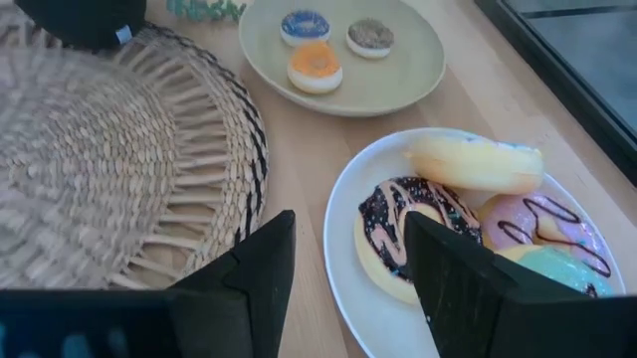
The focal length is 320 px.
190mm forward along the gripper axis — would that still leave it short of the mini brown-iced donut at 405,194?
(A) No
(B) Yes
Answer: (A)
What offset, measured in the gripper's frame, separates the fingertips from the plate at 388,83?
(A) left: 57mm; down: 32mm; forward: 222mm
(B) right: 57mm; up: 32mm; forward: 222mm
(C) right: 57mm; down: 32mm; forward: 222mm
(D) left: 57mm; up: 32mm; forward: 222mm
Answer: (B)
is it lined up with the mini brown-iced donut at 405,194 within 39mm or not
(A) No
(B) Yes
Answer: (A)
